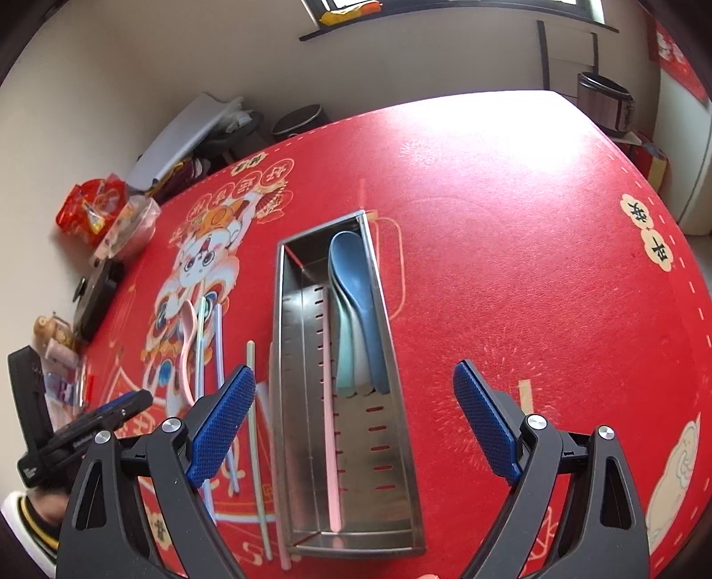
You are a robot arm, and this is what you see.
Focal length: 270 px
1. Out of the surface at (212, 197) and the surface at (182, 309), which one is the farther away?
surface at (212, 197)
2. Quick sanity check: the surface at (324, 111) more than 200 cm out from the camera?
No.
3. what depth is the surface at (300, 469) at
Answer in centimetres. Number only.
17.7
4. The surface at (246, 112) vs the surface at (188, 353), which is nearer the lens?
surface at (188, 353)
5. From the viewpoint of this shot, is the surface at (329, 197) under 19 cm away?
No.
